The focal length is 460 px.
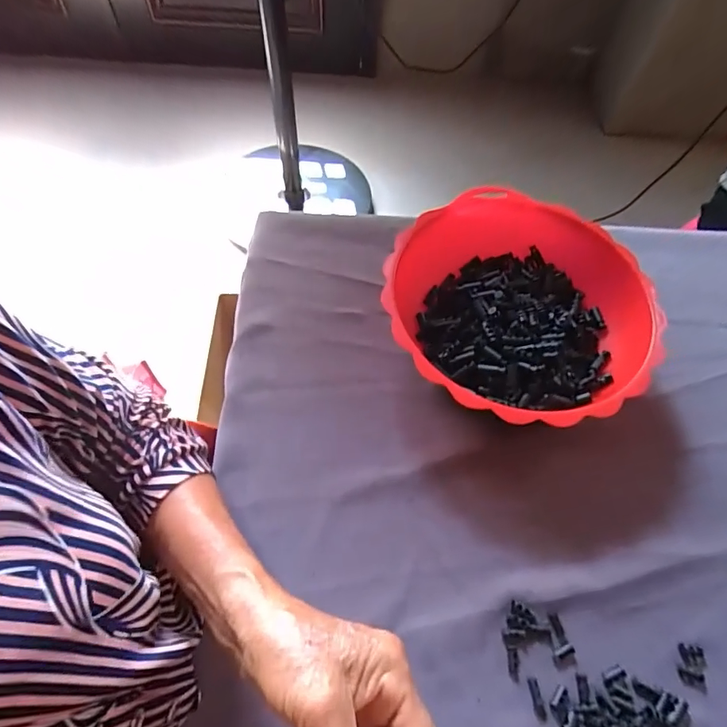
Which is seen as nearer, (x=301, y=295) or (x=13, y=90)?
(x=301, y=295)

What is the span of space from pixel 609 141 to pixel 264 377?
1442mm

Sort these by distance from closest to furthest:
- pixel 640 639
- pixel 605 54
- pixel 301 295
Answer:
pixel 640 639 → pixel 301 295 → pixel 605 54

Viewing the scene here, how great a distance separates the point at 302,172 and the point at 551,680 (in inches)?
53.04

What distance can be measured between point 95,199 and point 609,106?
5.883 feet

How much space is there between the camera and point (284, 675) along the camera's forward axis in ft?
0.712

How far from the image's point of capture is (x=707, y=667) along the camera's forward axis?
34.2 cm

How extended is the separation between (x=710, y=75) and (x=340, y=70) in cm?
112.3

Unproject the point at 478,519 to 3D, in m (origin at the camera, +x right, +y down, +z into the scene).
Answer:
(0.095, 0.129, 0.385)

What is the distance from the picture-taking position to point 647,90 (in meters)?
1.258

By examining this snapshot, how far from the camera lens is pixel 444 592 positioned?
0.360m

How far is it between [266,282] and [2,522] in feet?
1.139

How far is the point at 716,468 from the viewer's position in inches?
16.44

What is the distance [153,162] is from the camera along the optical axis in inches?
57.87

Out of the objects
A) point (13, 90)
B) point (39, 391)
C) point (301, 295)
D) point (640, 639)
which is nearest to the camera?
point (39, 391)

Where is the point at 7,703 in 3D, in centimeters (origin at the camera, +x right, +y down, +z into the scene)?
(-13.9, 13.2, 18.1)

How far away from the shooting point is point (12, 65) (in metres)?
1.762

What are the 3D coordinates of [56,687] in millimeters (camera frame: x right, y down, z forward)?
(-132, 140, 200)

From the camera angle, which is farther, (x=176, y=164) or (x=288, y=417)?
(x=176, y=164)

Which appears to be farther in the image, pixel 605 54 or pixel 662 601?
pixel 605 54

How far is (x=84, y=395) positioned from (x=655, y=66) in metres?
1.532

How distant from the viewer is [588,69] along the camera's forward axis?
1388mm

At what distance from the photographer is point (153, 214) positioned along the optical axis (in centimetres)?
160.9
